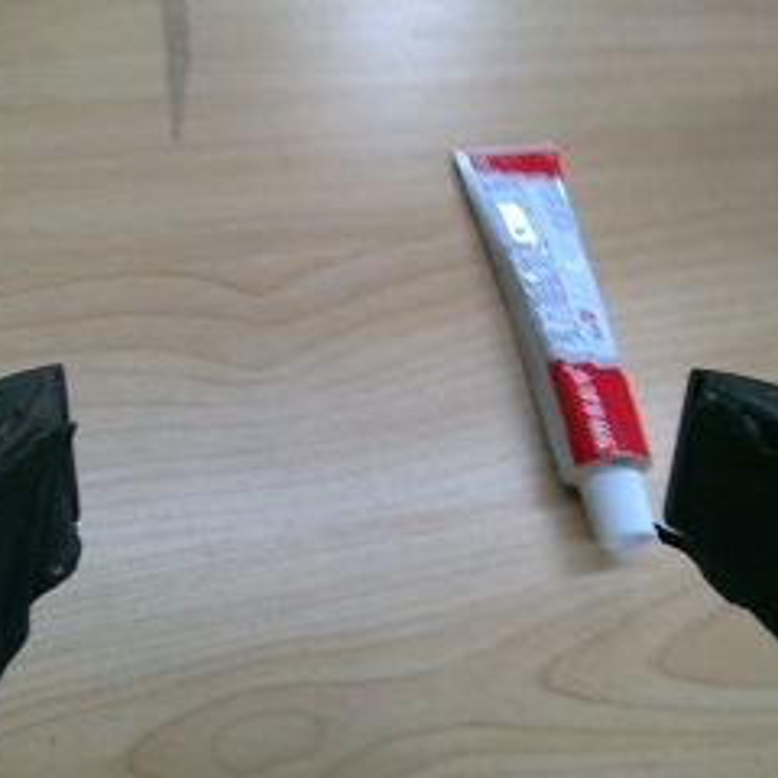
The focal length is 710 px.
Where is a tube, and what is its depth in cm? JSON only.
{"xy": [513, 176], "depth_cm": 22.1}
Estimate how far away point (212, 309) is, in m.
0.21
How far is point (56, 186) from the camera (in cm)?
22.6
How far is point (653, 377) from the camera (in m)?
0.20
